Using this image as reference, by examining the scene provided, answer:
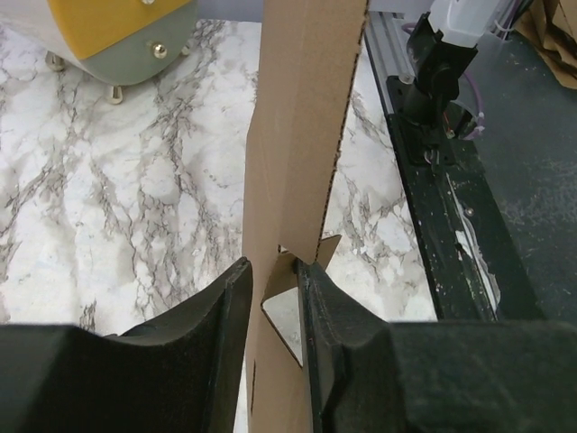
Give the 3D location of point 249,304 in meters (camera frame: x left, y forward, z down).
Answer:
(0.017, 0.139, 0.033)

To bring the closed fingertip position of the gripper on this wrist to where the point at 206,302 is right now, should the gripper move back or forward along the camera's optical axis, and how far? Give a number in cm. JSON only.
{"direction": "back", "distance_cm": 5.7}

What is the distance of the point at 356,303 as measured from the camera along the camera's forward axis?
9.3 centimetres

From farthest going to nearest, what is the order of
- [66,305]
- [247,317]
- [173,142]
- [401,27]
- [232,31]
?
[401,27] > [232,31] > [173,142] > [66,305] > [247,317]

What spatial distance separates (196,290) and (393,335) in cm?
38.0

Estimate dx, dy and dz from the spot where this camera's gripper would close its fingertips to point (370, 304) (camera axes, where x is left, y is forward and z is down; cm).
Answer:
(-9.6, 25.2, 7.6)

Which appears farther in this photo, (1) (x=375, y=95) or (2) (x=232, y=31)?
(2) (x=232, y=31)

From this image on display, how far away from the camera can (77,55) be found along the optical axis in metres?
0.420

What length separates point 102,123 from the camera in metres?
0.504

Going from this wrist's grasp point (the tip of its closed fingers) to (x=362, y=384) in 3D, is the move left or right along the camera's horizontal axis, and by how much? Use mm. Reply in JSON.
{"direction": "right", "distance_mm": 16}

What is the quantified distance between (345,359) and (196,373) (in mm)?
32

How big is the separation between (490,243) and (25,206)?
58.4cm

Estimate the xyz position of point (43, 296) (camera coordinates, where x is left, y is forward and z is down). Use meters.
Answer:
(0.262, 0.369, 0.079)

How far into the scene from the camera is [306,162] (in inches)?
4.65

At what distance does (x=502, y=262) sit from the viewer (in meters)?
0.443

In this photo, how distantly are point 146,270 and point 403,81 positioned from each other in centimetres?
50.7

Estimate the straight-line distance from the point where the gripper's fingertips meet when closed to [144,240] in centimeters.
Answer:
31.3

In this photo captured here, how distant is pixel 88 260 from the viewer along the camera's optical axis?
0.395 meters

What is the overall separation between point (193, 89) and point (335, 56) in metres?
0.516

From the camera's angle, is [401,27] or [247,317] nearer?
[247,317]

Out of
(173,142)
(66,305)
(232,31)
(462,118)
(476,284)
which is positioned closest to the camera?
(66,305)

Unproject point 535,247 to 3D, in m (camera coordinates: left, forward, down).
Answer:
(-0.320, 0.460, 0.035)

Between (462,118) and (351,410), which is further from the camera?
(462,118)

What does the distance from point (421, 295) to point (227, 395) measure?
362 mm

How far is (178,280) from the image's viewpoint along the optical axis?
0.393m

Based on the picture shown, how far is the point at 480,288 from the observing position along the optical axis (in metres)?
0.424

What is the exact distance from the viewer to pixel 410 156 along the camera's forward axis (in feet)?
1.702
